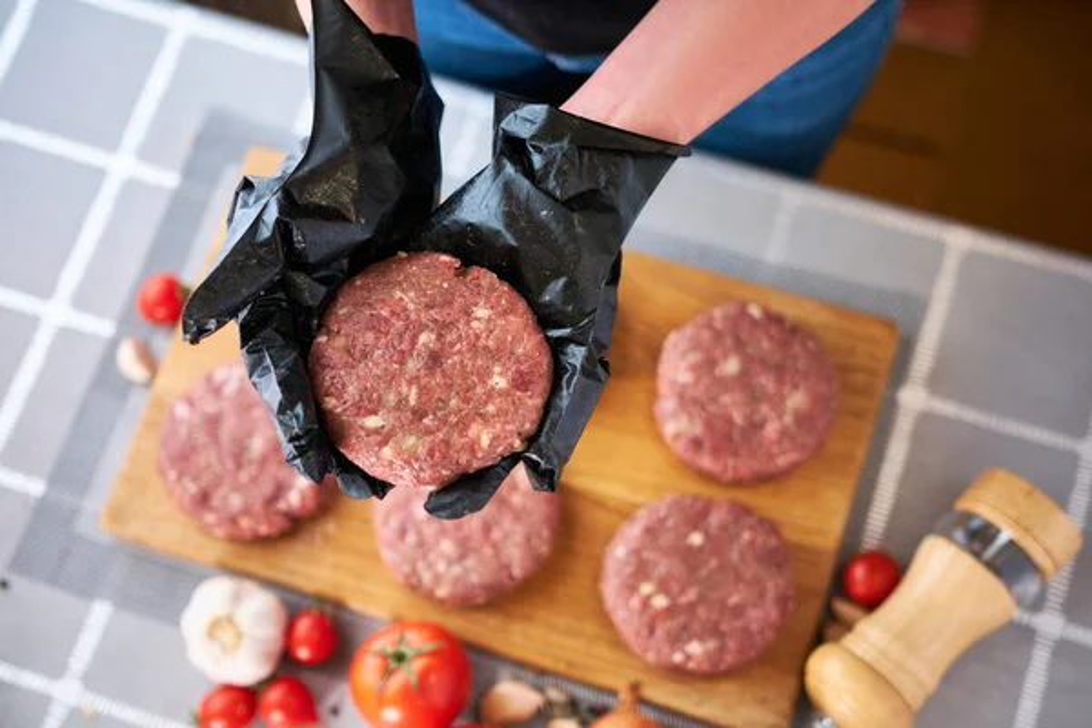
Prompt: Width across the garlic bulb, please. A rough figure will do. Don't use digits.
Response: Fifty-four millimetres.

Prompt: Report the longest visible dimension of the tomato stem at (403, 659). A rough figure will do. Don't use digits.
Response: Thirty-eight millimetres.

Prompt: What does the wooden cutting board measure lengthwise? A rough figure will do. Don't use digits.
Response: Three hundred ninety-four millimetres.

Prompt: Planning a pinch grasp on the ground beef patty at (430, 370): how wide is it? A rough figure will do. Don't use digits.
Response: Ninety-eight millimetres.

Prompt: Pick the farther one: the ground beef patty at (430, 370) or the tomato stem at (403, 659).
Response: The tomato stem.

